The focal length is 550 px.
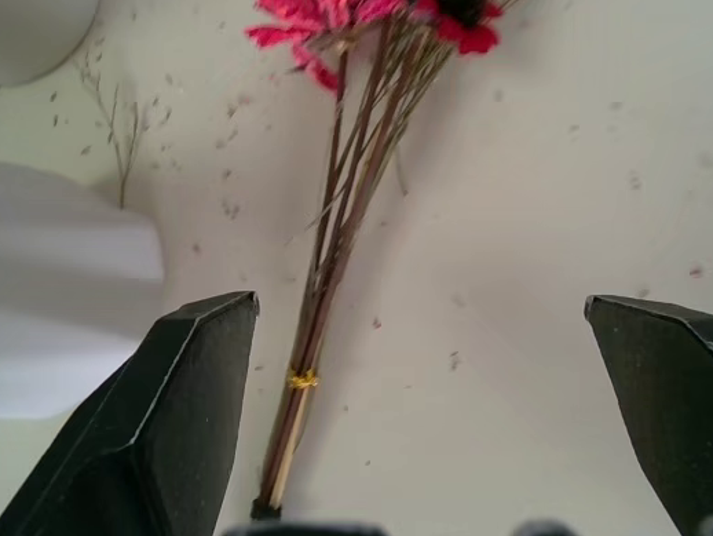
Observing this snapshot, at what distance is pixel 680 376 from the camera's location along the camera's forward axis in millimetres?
75

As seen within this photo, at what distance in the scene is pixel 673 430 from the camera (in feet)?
0.251

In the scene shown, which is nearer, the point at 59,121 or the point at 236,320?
the point at 236,320

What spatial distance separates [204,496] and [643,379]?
0.223 feet

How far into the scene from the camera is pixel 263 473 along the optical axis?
0.194 metres

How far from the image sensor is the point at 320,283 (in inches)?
7.60

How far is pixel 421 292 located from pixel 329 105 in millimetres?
81

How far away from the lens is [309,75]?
8.40 inches

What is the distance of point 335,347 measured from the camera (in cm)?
20.2

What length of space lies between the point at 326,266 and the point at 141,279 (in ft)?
0.220

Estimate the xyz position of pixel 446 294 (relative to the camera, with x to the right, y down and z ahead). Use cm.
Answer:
(3.3, 0.9, 19.8)

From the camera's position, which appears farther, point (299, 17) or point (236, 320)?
point (299, 17)

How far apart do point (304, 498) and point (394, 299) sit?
3.07 inches

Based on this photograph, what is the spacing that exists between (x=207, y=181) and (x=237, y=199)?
0.015m

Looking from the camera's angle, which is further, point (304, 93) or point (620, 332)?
point (304, 93)

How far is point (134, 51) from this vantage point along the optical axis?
9.06 inches

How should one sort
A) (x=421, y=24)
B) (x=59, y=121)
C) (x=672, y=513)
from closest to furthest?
(x=672, y=513), (x=421, y=24), (x=59, y=121)

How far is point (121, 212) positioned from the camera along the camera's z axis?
0.195m

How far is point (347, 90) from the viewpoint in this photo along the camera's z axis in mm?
206

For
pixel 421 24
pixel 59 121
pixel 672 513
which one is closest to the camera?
pixel 672 513

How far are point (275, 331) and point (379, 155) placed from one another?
7.5cm

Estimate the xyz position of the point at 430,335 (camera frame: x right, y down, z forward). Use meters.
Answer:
(0.027, 0.024, 0.197)

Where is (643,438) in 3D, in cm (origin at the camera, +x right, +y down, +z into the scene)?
(4.5, 2.7, 8.4)
